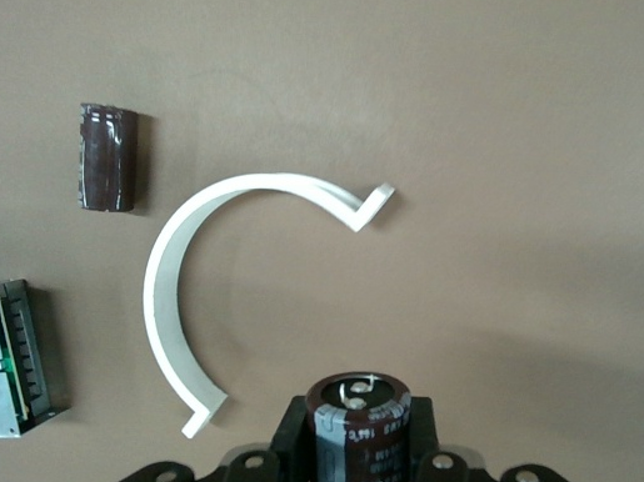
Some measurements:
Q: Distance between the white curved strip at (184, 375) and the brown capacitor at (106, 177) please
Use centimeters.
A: Around 12.8 cm.
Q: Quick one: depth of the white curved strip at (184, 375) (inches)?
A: 11.9 in from the camera.
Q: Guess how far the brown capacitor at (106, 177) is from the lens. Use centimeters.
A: Maybe 28.5 cm.
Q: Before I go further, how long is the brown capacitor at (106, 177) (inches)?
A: around 2.4 in
